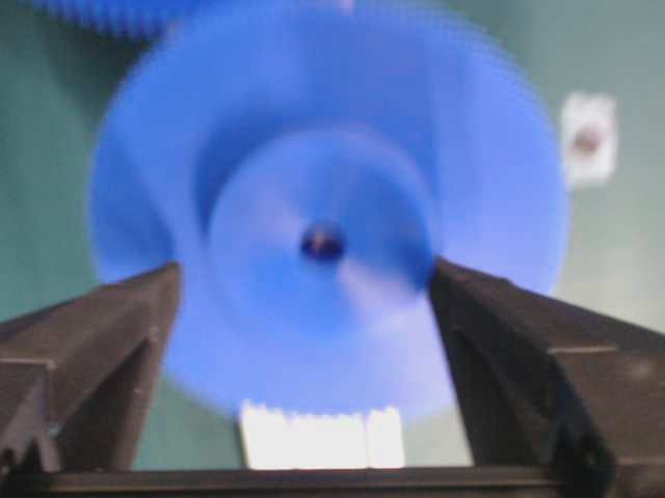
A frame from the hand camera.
Estimate the camera's range to the point at x=560, y=100. I need it in m. Tell me briefly.

About 0.240 metres.

ok so the point at x=637, y=115 and the point at x=298, y=196, which one is further away from the camera in this shot
Tell me briefly.

The point at x=637, y=115, I'd say.

Depth estimate for the point at x=136, y=357, please. I need it in m. Tell me briefly.

It's roughly 0.142 metres from the lens.

Between the point at x=637, y=115 and the point at x=597, y=84, how far is it in m? Tell me briefly.

Somewhere around 0.019 metres.

distance camera the point at x=514, y=115
I need it in m. Tell me briefly.

Looks like 0.152 metres.

I need the actual distance from the point at x=298, y=196 to the point at x=621, y=126, not the on-screen one. I need it in m. Tell me briefly.

I get 0.151 metres.

